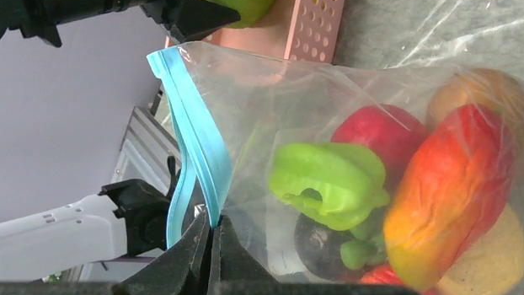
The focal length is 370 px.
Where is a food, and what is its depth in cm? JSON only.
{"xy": [446, 207], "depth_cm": 20.6}
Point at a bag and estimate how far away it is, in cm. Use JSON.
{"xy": [421, 209], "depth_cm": 21.0}
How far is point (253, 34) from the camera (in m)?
0.473
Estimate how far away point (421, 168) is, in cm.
21.5
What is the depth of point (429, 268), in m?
0.216
